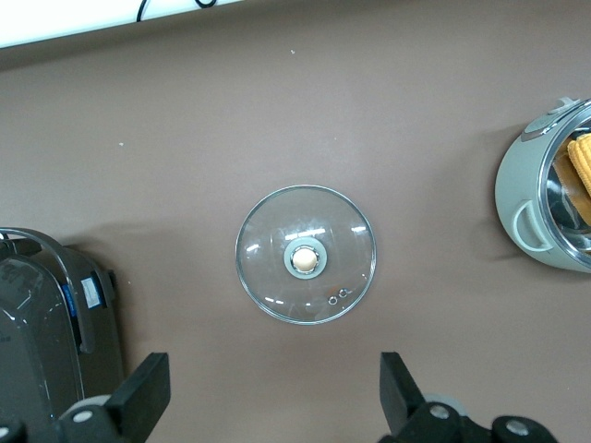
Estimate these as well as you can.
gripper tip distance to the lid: 39 cm.
